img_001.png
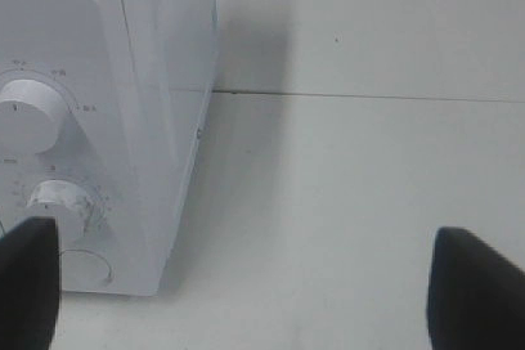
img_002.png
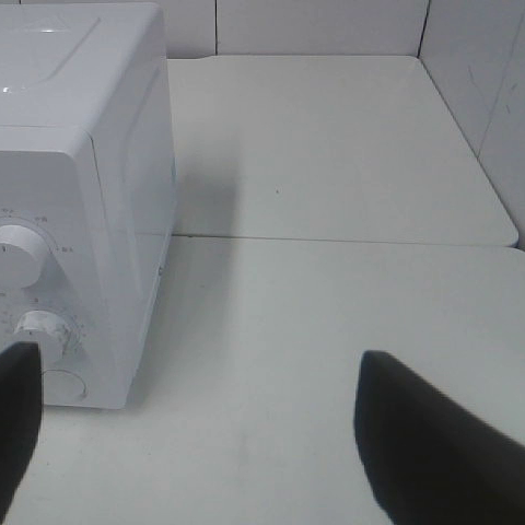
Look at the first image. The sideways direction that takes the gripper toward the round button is left.
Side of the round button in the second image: left.
